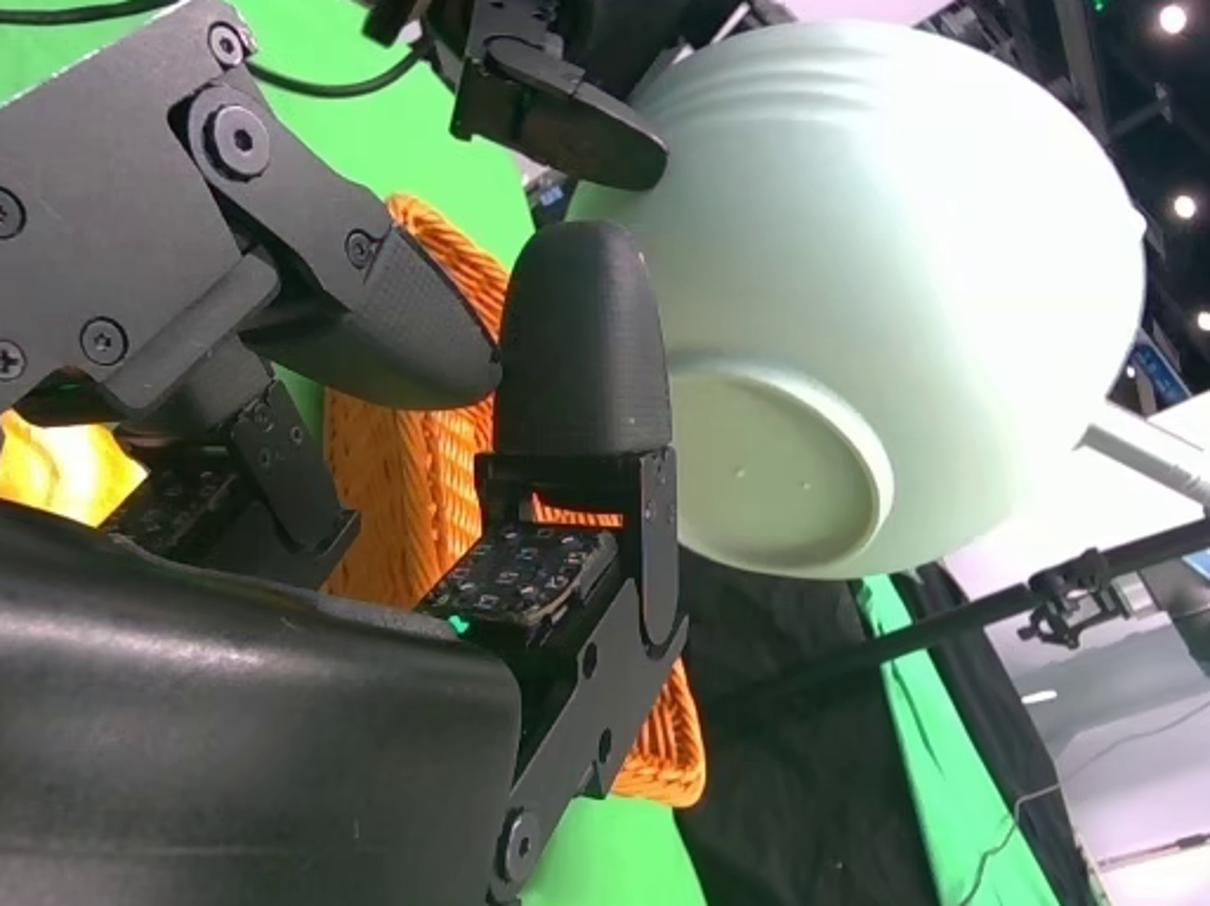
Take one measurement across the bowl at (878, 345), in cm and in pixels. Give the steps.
Real span ≈ 16.7 cm
Opposite edges: (791, 26), (970, 544)
Span in the image = √((970 − 791)² + (544 − 26)²) = 548 px
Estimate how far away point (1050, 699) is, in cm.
148.2
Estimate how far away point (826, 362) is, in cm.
25.3
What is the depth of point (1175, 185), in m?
5.160
